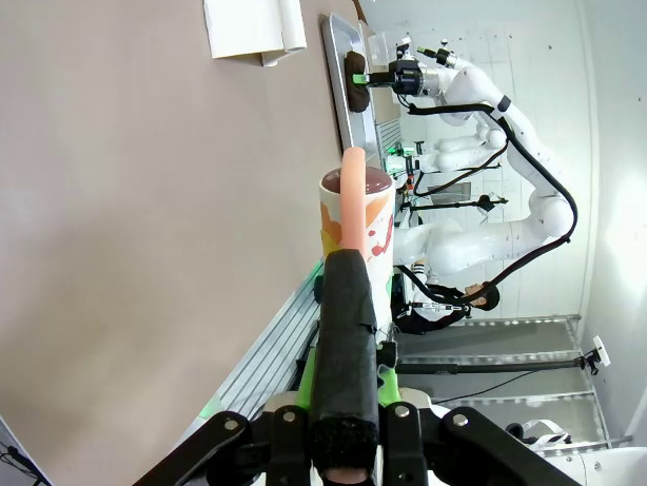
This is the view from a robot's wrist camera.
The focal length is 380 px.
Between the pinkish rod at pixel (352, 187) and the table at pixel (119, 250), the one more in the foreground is the pinkish rod.
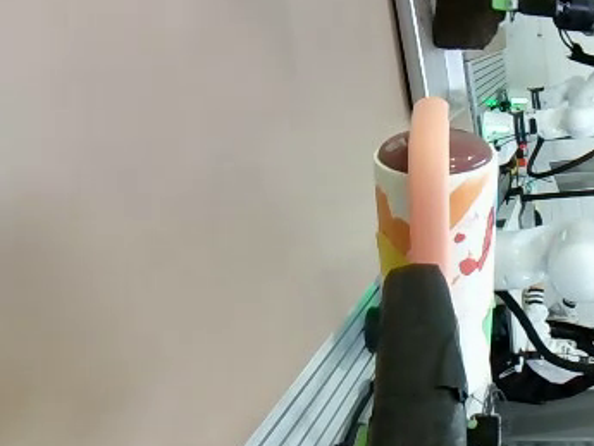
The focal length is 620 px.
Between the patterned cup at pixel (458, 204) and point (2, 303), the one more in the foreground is the patterned cup at pixel (458, 204).
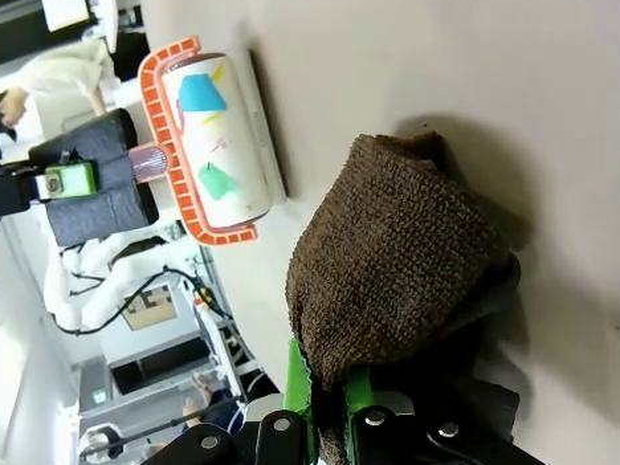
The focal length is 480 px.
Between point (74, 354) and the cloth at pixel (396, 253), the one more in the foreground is the cloth at pixel (396, 253).
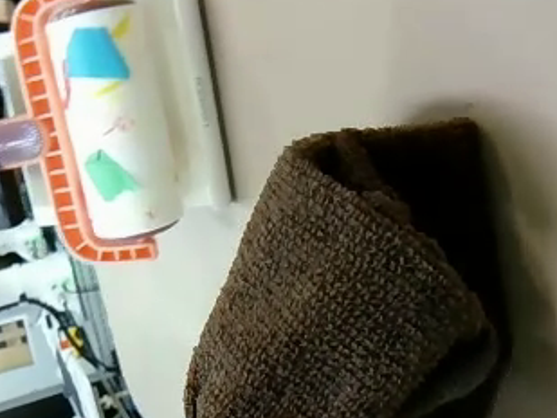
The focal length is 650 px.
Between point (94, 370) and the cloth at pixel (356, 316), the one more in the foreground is the cloth at pixel (356, 316).
